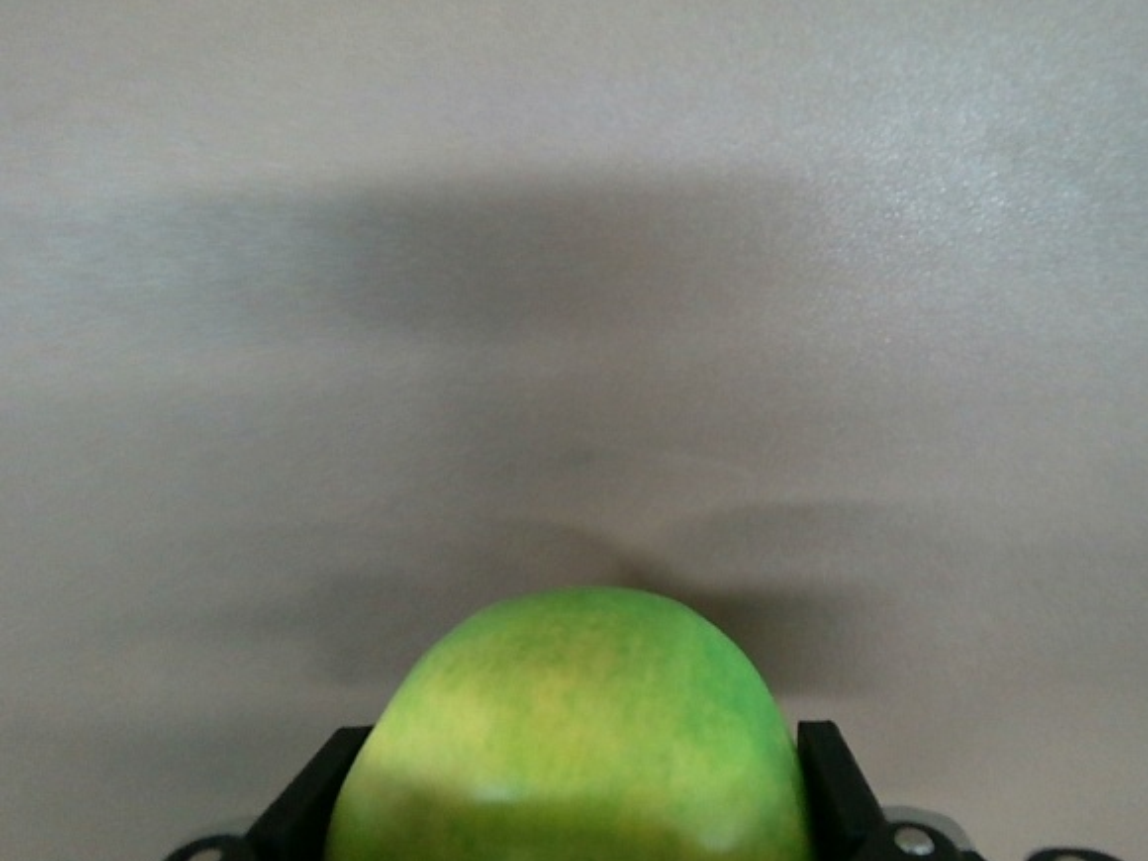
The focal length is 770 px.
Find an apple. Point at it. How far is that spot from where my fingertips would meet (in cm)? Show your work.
Where the fingertips would meet: at (587, 741), depth ≈ 16.4 cm
Apple: at (578, 766), depth ≈ 10.9 cm
Forward = object depth - fingertip depth = 10.9 - 16.4 = -5.5 cm
Right of the fingertips ≈ 0.2 cm
Down from the fingertips ≈ -1.6 cm
Total distance = √(forward² + right² + down²) = √((-5.5)² + 0.2² + (-1.6)²) = 5.7 cm
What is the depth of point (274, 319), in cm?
17.2
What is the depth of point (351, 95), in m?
0.157
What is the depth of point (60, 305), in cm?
17.6
